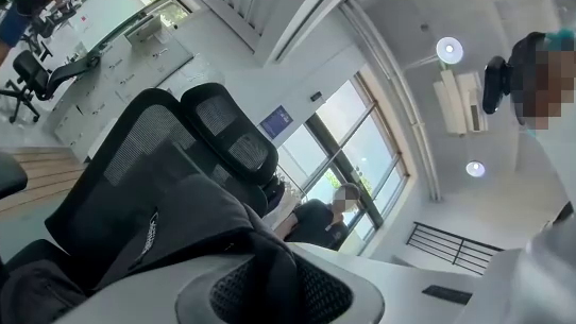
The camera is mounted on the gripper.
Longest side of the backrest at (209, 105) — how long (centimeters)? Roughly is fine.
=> About 36 cm.
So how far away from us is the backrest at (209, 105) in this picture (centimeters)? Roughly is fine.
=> I'd estimate 44 cm.
